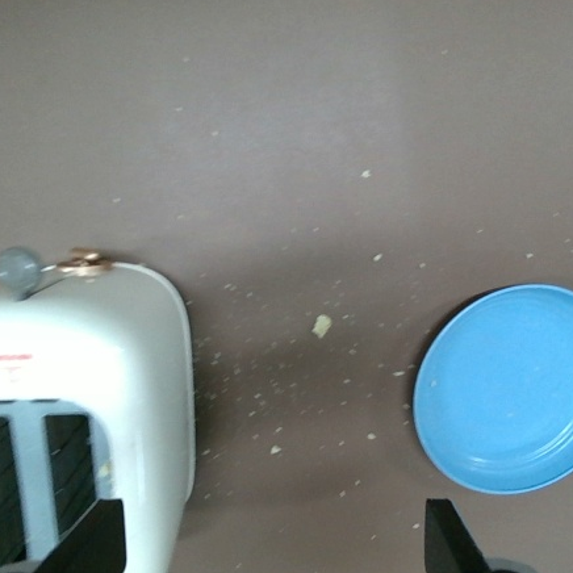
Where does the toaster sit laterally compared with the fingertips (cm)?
12.7 centimetres left

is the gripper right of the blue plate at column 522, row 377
Nope

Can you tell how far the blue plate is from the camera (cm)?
Around 47.1 centimetres

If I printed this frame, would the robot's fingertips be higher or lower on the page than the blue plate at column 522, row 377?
Lower

